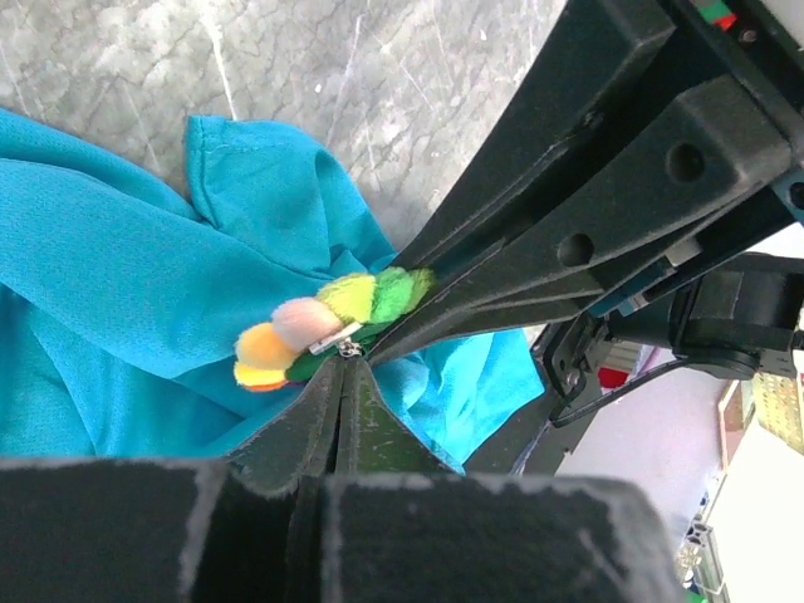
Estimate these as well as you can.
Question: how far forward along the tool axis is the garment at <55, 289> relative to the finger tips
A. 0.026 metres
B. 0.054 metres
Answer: A.

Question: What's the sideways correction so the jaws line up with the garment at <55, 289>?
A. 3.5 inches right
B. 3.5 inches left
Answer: B.

